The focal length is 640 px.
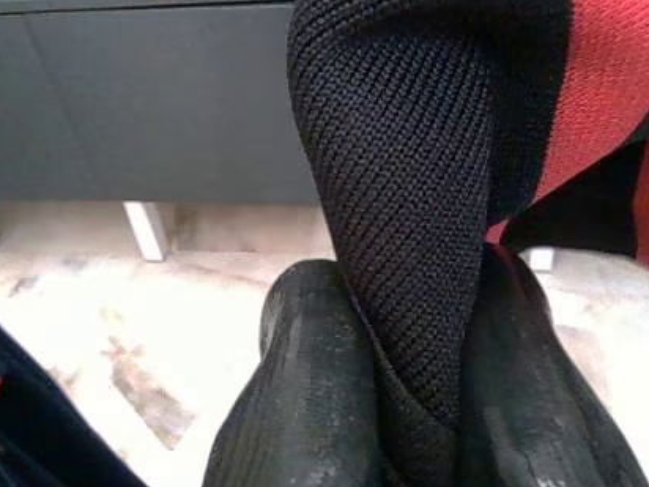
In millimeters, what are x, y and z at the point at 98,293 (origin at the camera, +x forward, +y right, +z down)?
(1162, -409, 92)

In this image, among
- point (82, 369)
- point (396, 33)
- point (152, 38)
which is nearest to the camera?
point (396, 33)

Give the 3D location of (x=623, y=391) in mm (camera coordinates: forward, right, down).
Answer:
(866, 422, 210)

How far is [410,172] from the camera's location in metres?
0.065

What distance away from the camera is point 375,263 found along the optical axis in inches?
2.61

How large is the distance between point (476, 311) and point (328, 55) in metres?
0.032

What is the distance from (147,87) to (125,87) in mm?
33

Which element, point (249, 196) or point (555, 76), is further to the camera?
point (249, 196)

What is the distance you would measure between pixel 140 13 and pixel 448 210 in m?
0.850

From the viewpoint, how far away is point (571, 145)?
0.075 meters

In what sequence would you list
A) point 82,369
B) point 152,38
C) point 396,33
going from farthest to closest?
point 82,369
point 152,38
point 396,33

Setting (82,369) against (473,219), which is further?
(82,369)

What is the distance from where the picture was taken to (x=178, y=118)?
907 millimetres

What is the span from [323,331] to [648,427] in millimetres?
904

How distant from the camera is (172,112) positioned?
903mm

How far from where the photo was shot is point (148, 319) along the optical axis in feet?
3.606

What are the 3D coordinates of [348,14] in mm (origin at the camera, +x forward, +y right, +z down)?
(63, 3, -23)

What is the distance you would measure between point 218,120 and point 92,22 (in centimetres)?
20.2

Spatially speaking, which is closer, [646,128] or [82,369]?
[646,128]

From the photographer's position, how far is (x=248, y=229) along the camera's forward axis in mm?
1237

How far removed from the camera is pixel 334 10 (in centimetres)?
6.3

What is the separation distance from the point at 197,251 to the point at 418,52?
3.853 feet

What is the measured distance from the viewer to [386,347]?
6.8 centimetres
